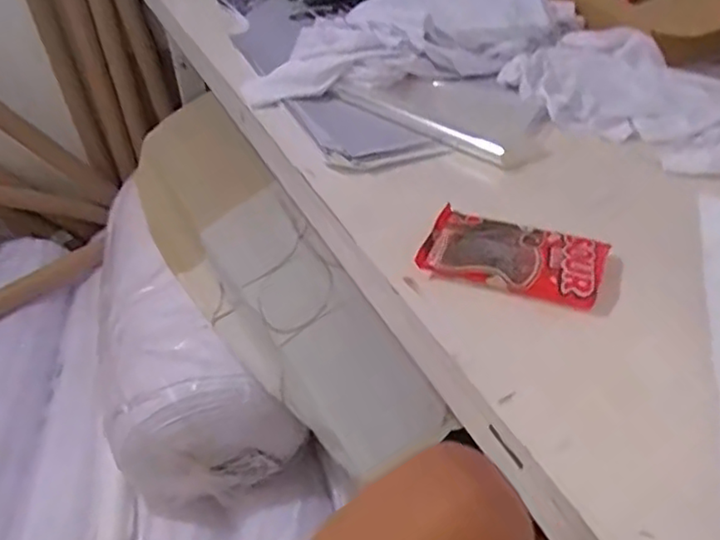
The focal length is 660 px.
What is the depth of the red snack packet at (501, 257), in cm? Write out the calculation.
Endpoints: (427, 236), (601, 279)
True span ≈ 18.3 cm
Span in the image = sqrt((601 - 427)^2 + (279 - 236)^2) = 179 px
Distance = focal length * true span / span in the image = 660 * 18.3 / 179 = 67.5 cm
